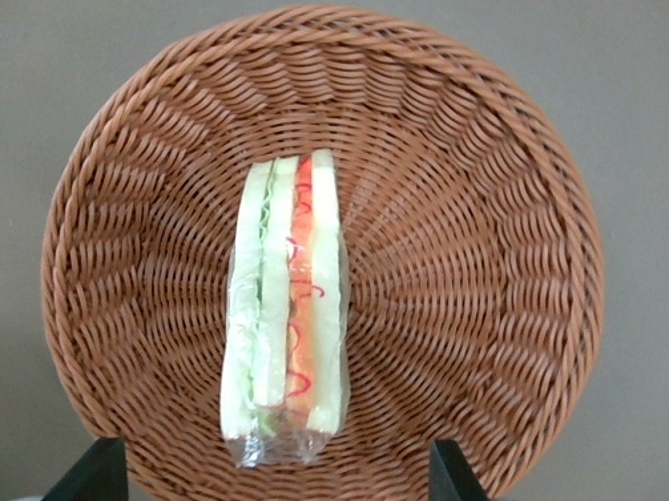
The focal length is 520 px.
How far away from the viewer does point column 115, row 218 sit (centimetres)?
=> 29 cm
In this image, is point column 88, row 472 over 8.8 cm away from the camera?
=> Yes
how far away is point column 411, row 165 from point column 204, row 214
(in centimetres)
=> 12 cm
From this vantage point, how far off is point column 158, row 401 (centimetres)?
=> 31 cm
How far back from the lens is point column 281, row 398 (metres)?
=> 0.20 m
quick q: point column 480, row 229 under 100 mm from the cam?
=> No
